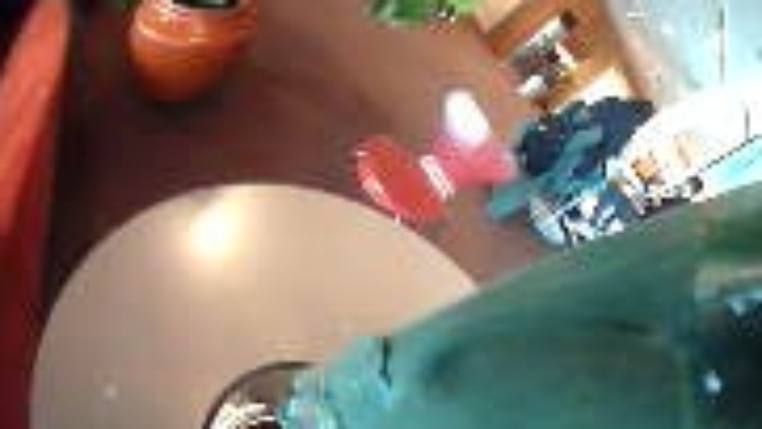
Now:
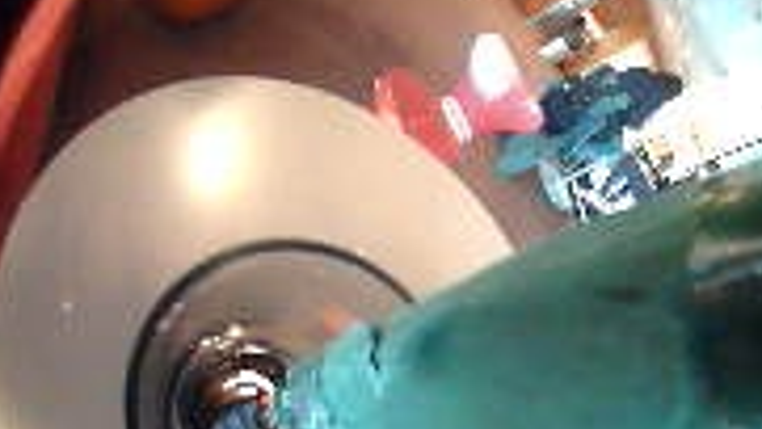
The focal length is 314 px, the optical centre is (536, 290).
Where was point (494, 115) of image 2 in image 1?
[474, 166]
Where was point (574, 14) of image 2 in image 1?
[546, 50]
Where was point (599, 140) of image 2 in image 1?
[582, 173]
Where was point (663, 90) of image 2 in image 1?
[634, 116]
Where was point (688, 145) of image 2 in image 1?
[673, 159]
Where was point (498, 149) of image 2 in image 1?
[486, 194]
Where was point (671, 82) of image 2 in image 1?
[642, 106]
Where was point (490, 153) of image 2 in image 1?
[478, 199]
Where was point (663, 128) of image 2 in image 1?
[646, 148]
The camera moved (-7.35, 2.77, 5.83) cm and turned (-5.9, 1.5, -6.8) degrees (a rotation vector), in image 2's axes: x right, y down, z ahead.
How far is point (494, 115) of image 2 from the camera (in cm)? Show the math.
In image 1: (474, 166)
Lens distortion: too large to triangulate
Estimated depth ≈ 122.8 cm
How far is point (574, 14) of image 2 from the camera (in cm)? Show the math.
In image 1: (546, 50)
Lens distortion: too large to triangulate
Estimated depth ≈ 496.6 cm
